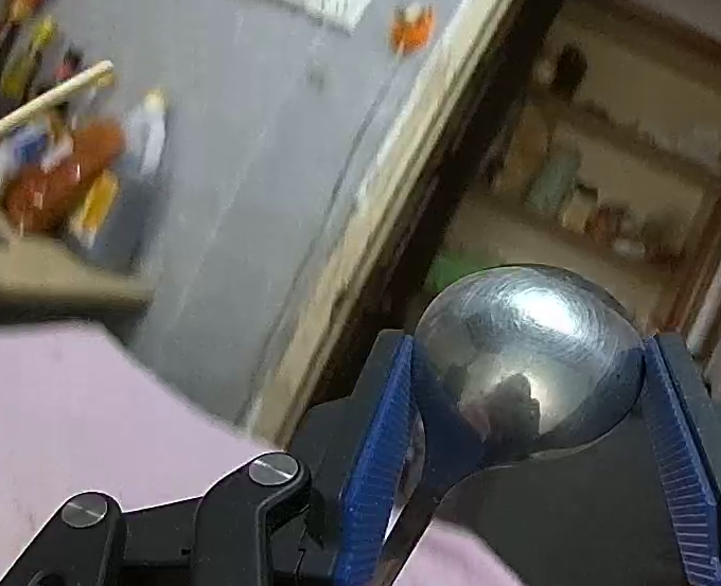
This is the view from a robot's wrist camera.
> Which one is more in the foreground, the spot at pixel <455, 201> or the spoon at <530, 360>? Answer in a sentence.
Weighing the spot at pixel <455, 201> against the spoon at <530, 360> for camera distance, the nearer is the spoon at <530, 360>.
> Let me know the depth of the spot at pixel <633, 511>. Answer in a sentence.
Relative to the camera, the spot at pixel <633, 511> sits at a depth of 114.4 cm.
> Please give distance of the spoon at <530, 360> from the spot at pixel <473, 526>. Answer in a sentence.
The actual distance between the spoon at <530, 360> and the spot at pixel <473, 526> is close to 118.3 cm.
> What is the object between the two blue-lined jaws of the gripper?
It is a metal spoon with a rounded bowl.
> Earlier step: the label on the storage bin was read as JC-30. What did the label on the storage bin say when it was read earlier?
The storage bin's label read JC-30.
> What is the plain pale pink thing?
It looks like a pink cloth or sheet covering a surface.
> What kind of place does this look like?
Indoors, a room with shelves
